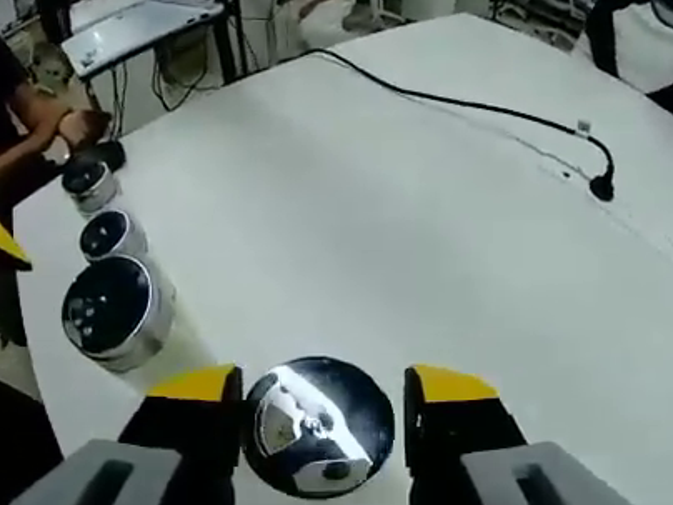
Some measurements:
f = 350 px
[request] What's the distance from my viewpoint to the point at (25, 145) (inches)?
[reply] 19.5 inches.
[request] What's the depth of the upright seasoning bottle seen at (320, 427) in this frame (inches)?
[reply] It's 4.1 inches away.
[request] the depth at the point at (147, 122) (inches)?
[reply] 67.2 inches or so.
